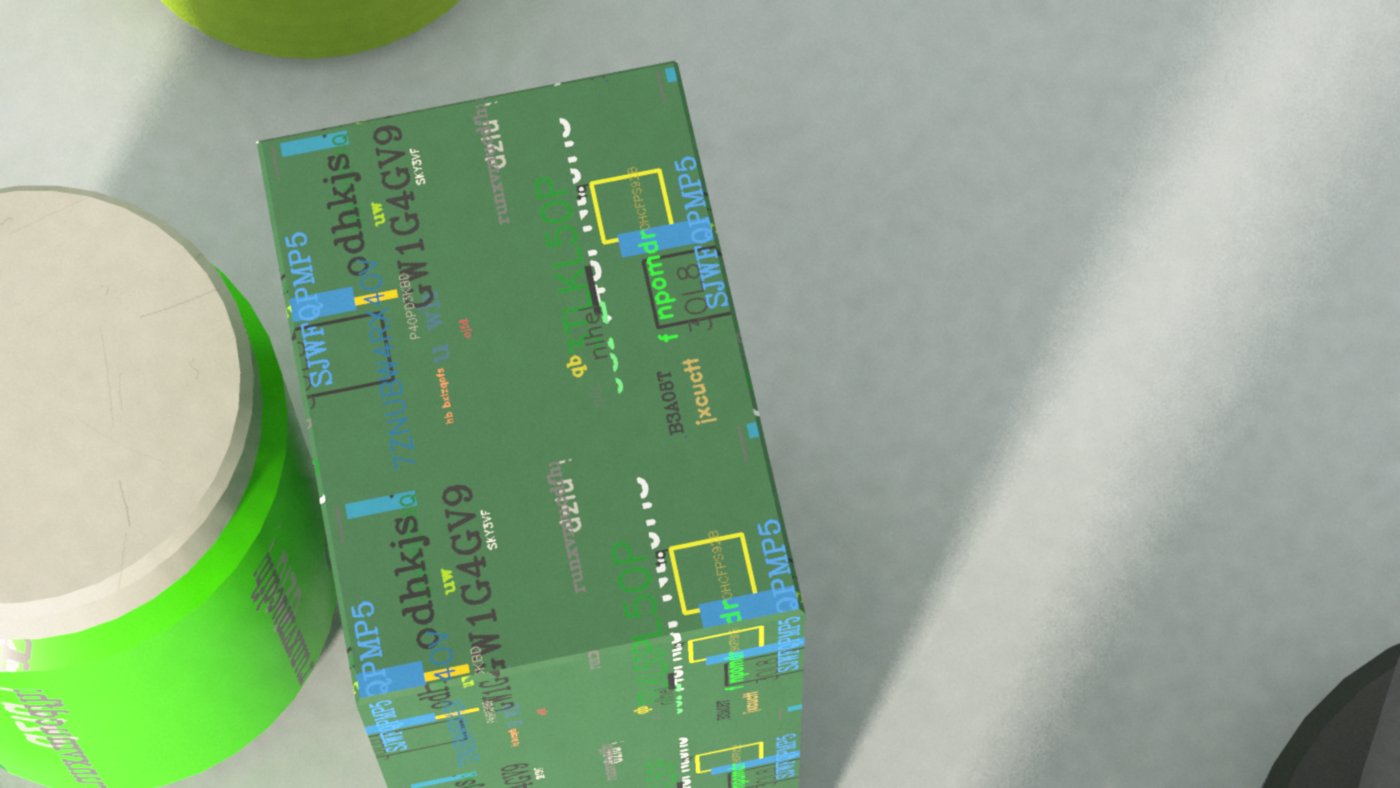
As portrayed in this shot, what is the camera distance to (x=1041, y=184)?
697 millimetres

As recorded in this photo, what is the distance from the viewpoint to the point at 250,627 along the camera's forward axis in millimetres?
605

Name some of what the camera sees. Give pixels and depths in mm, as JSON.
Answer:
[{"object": "box", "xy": [539, 444], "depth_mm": 511}]

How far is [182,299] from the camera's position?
1.892ft

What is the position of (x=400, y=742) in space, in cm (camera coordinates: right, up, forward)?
(-4.6, -5.3, 51.8)

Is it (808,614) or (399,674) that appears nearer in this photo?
(399,674)

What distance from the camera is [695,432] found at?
51.2cm

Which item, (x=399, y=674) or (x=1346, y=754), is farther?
(x=1346, y=754)

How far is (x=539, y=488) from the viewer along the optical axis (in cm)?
50.9

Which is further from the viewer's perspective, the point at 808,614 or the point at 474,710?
the point at 808,614

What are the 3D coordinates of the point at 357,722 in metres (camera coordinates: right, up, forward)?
(-0.066, -0.064, 0.656)

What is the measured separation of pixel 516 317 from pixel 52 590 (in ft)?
0.321

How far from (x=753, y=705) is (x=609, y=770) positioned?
3.2 cm

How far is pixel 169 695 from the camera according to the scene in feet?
1.978

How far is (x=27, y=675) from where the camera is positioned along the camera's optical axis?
1.888 feet

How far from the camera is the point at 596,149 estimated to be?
20.86 inches

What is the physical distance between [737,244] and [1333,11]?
0.447 ft

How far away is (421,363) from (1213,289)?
0.741 ft
